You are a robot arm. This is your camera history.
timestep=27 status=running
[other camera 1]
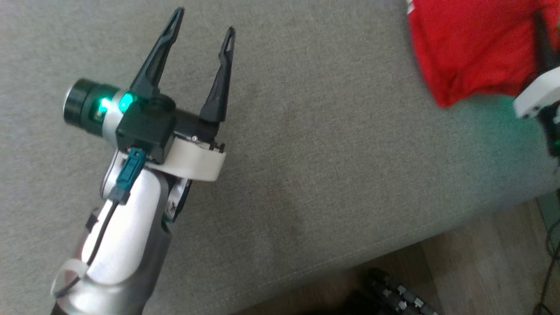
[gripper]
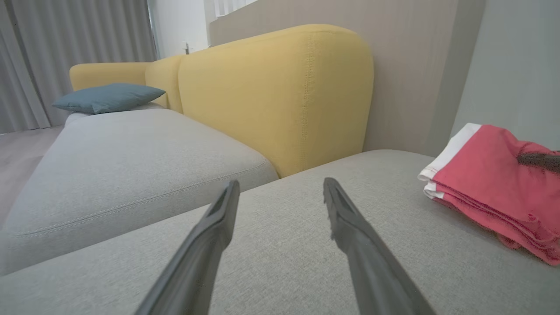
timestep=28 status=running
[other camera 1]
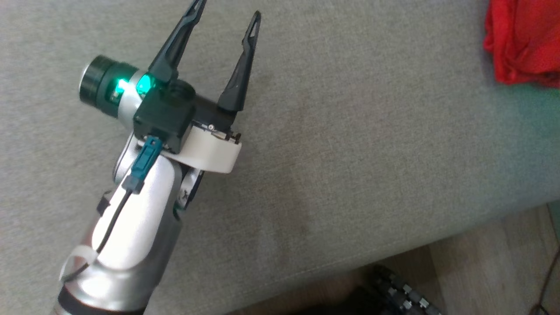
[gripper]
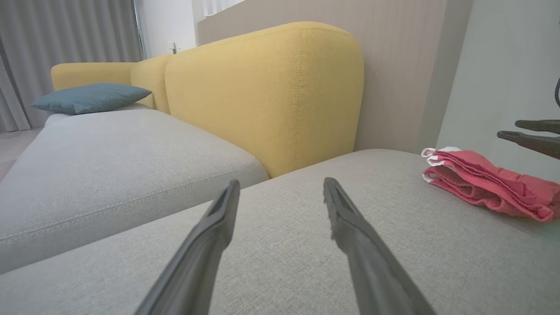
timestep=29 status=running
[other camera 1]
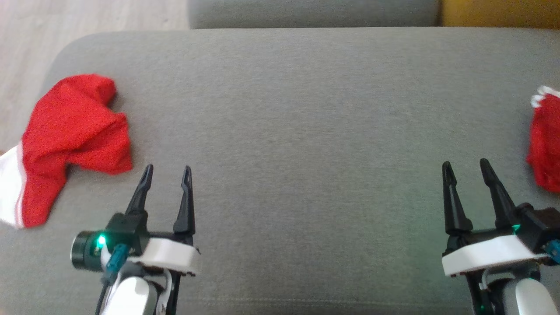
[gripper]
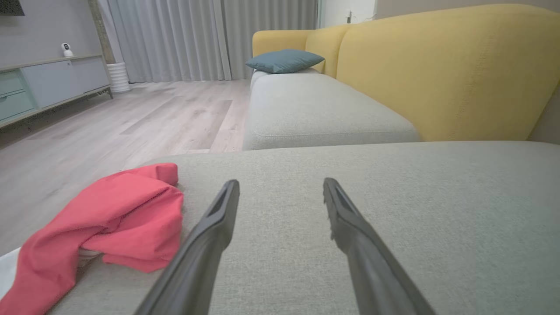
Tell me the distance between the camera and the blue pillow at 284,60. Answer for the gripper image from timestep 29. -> 1.590 meters
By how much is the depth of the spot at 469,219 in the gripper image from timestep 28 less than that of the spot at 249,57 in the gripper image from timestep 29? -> 3.132 meters
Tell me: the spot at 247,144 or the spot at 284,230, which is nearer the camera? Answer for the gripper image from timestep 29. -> the spot at 284,230
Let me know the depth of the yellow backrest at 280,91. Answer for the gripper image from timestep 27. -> 0.559 meters
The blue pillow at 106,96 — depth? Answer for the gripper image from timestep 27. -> 1.203 meters
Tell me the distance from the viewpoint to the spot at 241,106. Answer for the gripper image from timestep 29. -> 2.156 meters
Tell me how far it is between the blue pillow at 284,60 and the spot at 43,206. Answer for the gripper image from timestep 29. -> 1.600 meters
